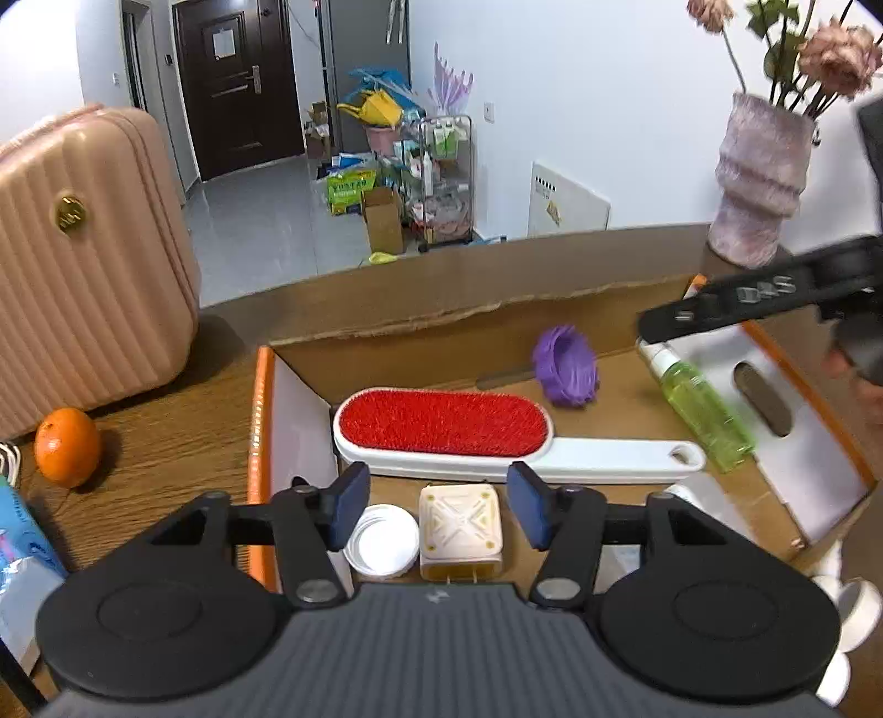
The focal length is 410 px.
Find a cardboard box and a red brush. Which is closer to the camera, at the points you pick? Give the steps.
Cardboard box: pixel (381, 215), depth ≈ 190.0 cm
Red brush: pixel (403, 432), depth ≈ 23.3 cm
Depths: 23.3 < 190.0
Closer to the camera: red brush
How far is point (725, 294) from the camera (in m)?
0.137
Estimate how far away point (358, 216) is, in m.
2.442
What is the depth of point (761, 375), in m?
0.230
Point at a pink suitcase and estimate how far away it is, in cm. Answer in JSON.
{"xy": [99, 273], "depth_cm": 20.9}
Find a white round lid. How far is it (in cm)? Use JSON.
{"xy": [384, 542], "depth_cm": 19.7}
